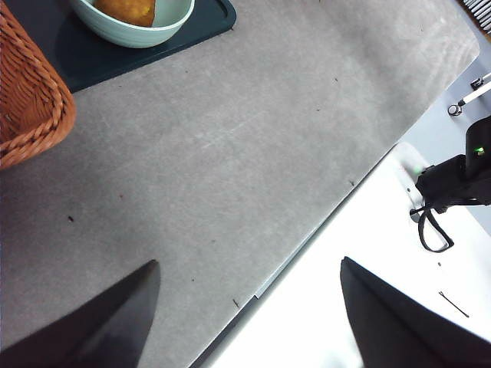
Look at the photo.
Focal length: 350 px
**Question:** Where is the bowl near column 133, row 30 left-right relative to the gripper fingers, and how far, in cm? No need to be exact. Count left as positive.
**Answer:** 10

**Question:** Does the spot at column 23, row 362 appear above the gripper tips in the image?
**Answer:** no

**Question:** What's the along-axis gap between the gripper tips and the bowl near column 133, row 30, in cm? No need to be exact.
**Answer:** 23

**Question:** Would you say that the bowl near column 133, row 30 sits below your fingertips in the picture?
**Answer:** no

